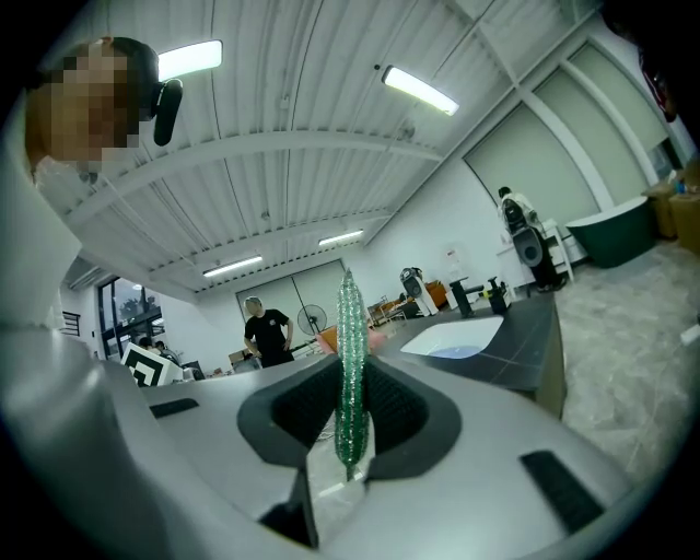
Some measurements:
Prompt: Tell me how far into the scene the spot at (327,168) sits, measured from the camera. I need it in centimetres. Answer in JSON.
Response: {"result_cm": 209}

Prompt: The spot at (356,228) or the spot at (359,207), which one's closer? Answer in JSON.
Response: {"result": "spot at (359,207)"}

Prompt: Identify whichever of the spot at (398,237) and the spot at (278,201) lies farther from the camera. Answer in JSON.
Response: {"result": "spot at (398,237)"}

Prompt: The spot at (389,188) closer than the spot at (247,281)? Answer in JSON.
Response: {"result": true}

Prompt: How far apart, point to point, are the spot at (247,281) and the spot at (359,207) in centimetres? Answer in JSON.
Response: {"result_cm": 358}

